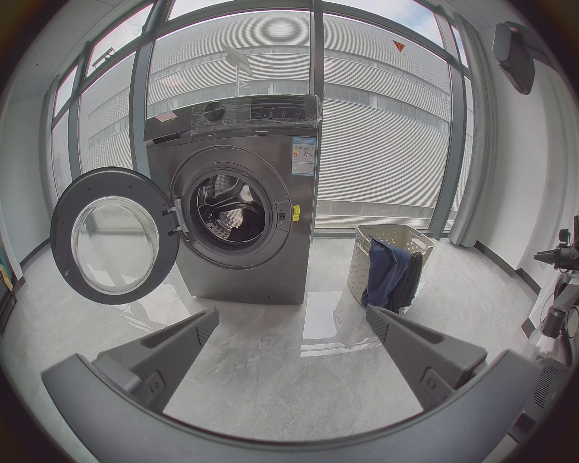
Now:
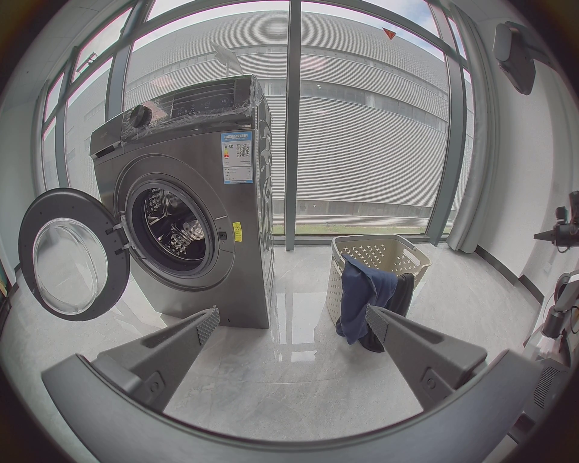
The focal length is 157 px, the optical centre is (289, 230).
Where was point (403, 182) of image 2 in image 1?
[408, 182]
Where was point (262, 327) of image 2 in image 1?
[296, 303]
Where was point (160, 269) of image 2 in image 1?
[211, 249]
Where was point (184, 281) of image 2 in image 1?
[231, 260]
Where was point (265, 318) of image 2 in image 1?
[301, 294]
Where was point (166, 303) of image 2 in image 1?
[206, 285]
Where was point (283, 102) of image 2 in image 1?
hidden
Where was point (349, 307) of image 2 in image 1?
[375, 276]
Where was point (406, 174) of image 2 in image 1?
[411, 174]
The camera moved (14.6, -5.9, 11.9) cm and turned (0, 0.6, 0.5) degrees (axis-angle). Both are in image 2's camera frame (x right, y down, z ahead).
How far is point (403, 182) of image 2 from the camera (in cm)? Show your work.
Match in image 1: (408, 182)
Lens distortion: too large to triangulate
Estimated depth ~ 112.9 cm
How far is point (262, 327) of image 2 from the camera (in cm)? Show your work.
Match in image 1: (296, 303)
Lens distortion: too large to triangulate
Estimated depth ~ 59.5 cm
